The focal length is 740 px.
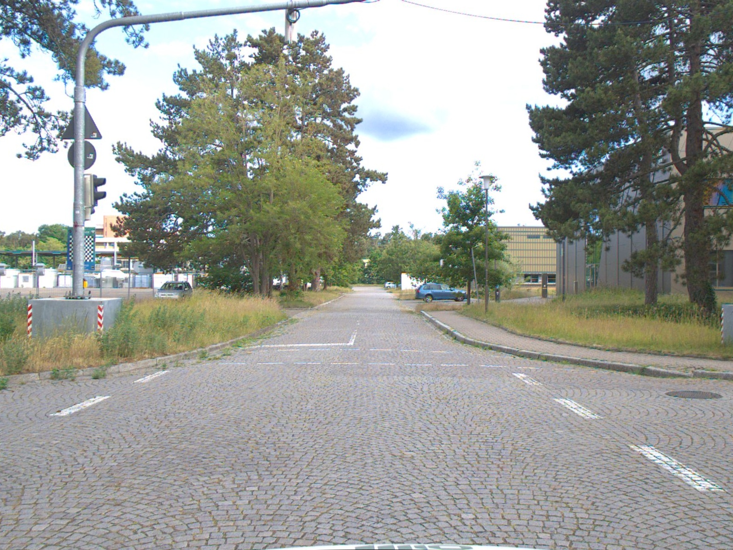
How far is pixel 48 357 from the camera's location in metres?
12.3

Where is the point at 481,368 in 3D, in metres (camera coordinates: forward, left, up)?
(13.26, -2.07, -1.60)

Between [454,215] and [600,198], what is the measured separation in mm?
12372

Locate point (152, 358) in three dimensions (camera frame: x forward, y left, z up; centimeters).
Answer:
(1377, 396, -148)

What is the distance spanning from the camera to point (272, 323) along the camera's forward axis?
2706 centimetres

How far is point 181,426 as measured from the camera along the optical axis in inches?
305

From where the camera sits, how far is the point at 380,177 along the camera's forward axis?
5693cm

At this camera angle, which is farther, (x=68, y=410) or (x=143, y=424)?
(x=68, y=410)

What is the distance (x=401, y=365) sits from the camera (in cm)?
1362

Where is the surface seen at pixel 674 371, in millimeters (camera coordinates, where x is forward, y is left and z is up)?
(13997, -5850, -1753)

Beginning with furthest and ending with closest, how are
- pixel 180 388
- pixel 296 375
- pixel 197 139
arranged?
pixel 197 139 → pixel 296 375 → pixel 180 388

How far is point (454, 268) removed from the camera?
131 feet

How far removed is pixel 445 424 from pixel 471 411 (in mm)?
886

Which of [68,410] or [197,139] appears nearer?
[68,410]

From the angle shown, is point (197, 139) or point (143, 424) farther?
point (197, 139)

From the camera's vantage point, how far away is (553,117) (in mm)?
32942

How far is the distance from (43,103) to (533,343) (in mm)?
14289

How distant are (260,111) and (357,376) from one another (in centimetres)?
3458

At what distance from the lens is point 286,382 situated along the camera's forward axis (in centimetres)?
1107

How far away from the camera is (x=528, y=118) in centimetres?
3348

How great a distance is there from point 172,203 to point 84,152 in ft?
108

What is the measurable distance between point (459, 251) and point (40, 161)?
2280 cm

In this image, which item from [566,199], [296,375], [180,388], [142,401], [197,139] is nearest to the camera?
[142,401]
